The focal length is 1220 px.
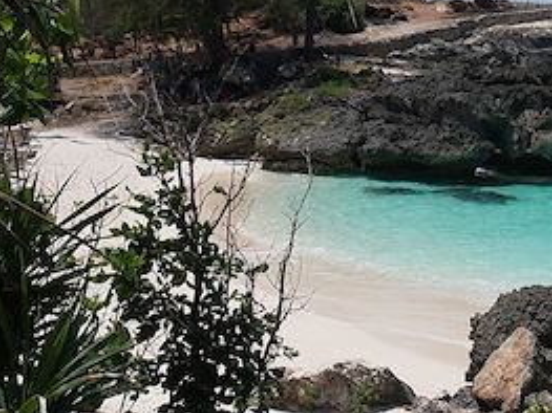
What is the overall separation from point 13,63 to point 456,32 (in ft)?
153

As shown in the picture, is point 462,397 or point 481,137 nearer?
point 462,397

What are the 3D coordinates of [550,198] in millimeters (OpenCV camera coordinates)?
(7645, -219, 33377)

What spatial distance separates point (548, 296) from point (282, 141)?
21.7 metres

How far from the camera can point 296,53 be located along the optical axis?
46.7m

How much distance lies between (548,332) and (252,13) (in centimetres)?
3862

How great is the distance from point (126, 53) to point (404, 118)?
619 inches

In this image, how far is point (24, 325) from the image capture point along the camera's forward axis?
409cm

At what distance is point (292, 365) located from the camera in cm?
1441

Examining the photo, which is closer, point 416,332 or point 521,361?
point 521,361

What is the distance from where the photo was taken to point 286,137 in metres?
36.2

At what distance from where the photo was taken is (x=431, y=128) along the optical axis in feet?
119

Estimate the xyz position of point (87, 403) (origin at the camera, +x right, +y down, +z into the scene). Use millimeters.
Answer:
(-633, 668, 4282)

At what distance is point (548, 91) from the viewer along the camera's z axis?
3903 centimetres

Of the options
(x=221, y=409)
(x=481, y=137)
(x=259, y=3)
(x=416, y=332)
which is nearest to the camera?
(x=221, y=409)

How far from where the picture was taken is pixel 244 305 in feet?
22.8

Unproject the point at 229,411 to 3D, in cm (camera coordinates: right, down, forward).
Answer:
(-26, 122, 735)

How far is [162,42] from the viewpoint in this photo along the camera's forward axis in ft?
151

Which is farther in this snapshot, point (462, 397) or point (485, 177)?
point (485, 177)

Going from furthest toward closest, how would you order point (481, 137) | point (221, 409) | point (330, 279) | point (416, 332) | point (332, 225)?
point (481, 137)
point (332, 225)
point (330, 279)
point (416, 332)
point (221, 409)

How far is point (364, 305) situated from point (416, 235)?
7319 millimetres

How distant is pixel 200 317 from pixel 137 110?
4.75 ft

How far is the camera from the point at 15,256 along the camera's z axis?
4.14 m
